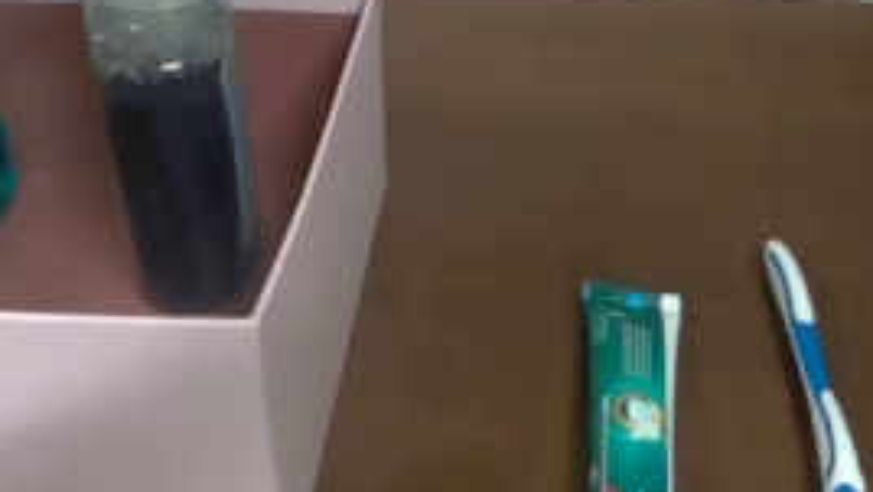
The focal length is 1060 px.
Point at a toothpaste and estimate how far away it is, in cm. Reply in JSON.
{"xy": [636, 320], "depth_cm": 34.9}
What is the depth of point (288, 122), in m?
0.424
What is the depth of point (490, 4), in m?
0.603
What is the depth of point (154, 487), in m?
0.255
